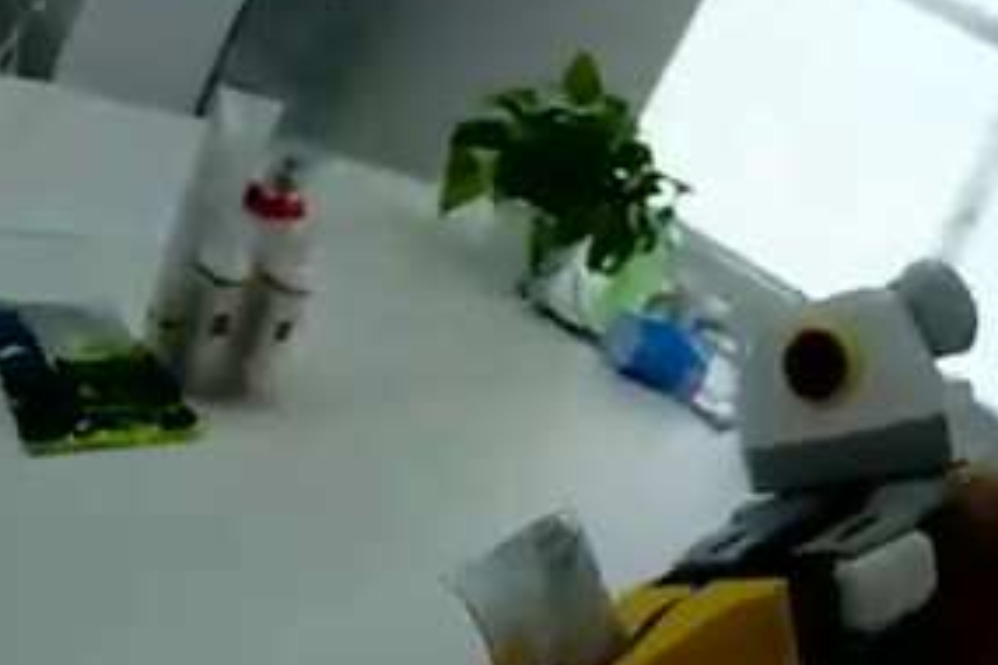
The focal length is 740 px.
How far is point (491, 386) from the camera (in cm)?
71.4
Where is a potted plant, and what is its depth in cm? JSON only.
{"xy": [558, 152], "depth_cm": 109.9}
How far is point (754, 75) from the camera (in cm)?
235.6
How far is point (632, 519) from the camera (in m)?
0.592
